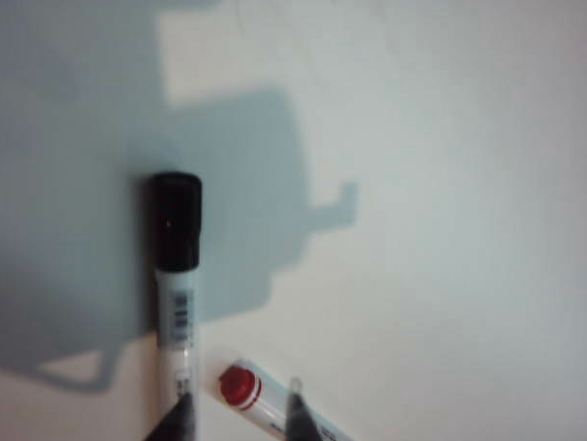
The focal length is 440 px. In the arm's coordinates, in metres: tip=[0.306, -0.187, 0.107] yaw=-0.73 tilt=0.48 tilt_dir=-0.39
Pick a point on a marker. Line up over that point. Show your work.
Marker: pixel (249, 389)
Going straight down, the gripper lands at: (176, 287)
Error right in the picture ~ 0.026 m
Error up in the picture ~ -0.052 m
Picture right, in the arm's axes = (cos(yaw), sin(yaw)) = (cos(-0.73), sin(-0.73)) = (0.745, -0.667)
Picture up, in the arm's axes = (-sin(yaw), cos(yaw)) = (0.667, 0.745)
Move = error right * picture right + error up * picture up = 0.026 * (0.745, -0.667) + (-0.052) * (0.667, 0.745) = (-0.015, -0.056) m
Goal = tip + move = (0.306, -0.187) + (-0.015, -0.056) = (0.291, -0.243) m
Distance to move = sqrt((-0.015)**2 + (-0.056)**2) = 0.058 m
Already lined up (within 0.02 m)? 0.058 >= 0.02, so no
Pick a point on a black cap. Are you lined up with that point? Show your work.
Black cap: pixel (176, 188)
Going straight down, the gripper lands at: (176, 287)
Error right in the picture ~ 0.002 m
Error up in the picture ~ 0.034 m
Picture right, in the arm's axes = (cos(yaw), sin(yaw)) = (cos(-0.73), sin(-0.73)) = (0.745, -0.667)
Picture up, in the arm's axes = (-sin(yaw), cos(yaw)) = (0.667, 0.745)
Move = error right * picture right + error up * picture up = 0.002 * (0.745, -0.667) + 0.034 * (0.667, 0.745) = (0.024, 0.024) m
Goal = tip + move = (0.306, -0.187) + (0.024, 0.024) = (0.330, -0.163) m
Distance to move = sqrt(0.024**2 + 0.024**2) = 0.034 m
Lined up (within 0.02 m)? 0.034 >= 0.02, so no
